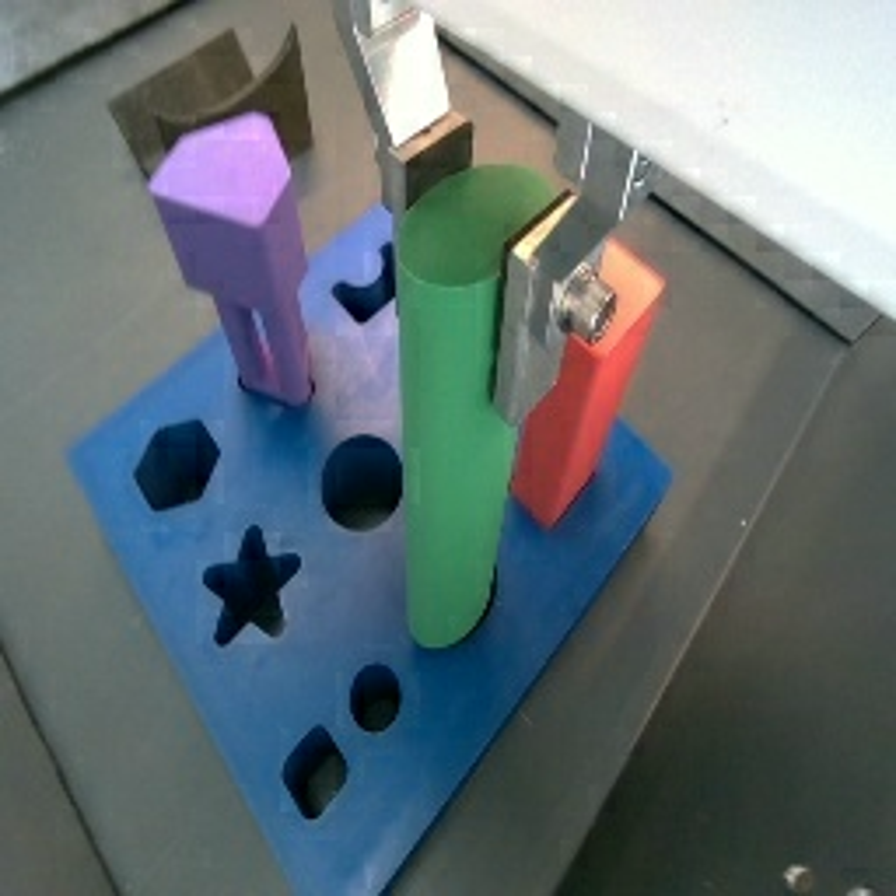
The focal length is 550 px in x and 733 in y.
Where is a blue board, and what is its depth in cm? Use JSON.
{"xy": [260, 694], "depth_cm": 24.0}
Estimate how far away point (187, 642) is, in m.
0.248
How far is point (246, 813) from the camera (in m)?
0.266
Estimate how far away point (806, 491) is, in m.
0.304
